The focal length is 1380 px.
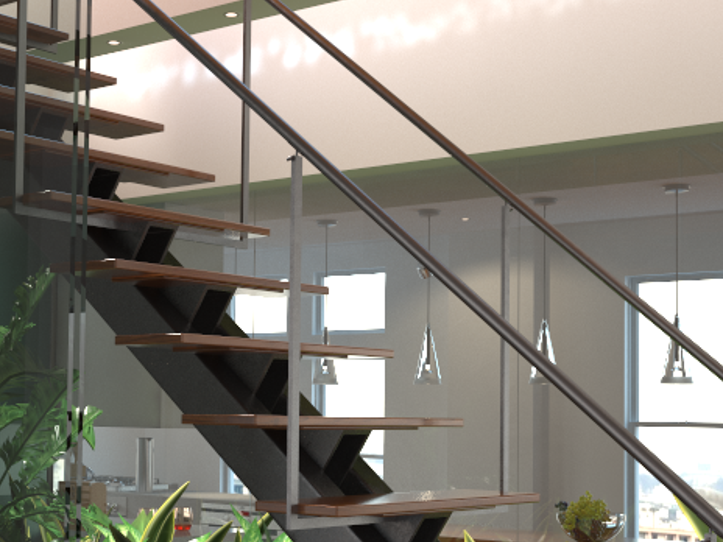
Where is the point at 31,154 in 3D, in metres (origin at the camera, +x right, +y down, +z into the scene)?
(-0.66, -0.24, 2.75)

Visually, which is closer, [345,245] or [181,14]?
[181,14]

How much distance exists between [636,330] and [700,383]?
0.89ft

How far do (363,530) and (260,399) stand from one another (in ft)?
1.65

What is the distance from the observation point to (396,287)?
205 inches

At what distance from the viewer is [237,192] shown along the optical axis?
5702 mm

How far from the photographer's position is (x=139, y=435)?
19.4 feet

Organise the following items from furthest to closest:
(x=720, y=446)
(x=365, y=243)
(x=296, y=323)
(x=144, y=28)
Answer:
(x=365, y=243), (x=144, y=28), (x=720, y=446), (x=296, y=323)

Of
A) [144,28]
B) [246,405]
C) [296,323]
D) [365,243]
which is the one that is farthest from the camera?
[365,243]

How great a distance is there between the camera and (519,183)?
16.2 feet

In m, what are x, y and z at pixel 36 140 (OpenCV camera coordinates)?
(-0.65, -0.26, 2.75)

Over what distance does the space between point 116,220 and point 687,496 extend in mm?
1682

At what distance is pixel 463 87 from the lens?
494 centimetres

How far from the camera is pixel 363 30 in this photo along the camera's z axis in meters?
5.22

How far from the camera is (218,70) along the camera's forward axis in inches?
109

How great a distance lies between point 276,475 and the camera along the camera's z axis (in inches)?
116

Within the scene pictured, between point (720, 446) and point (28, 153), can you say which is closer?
point (28, 153)

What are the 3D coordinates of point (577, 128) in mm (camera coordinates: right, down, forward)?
(699, -464, 4675)

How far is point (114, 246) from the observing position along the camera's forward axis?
11.1 ft

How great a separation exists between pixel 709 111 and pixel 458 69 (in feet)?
3.04

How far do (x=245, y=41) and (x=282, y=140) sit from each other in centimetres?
160

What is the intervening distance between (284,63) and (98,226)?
2.25m
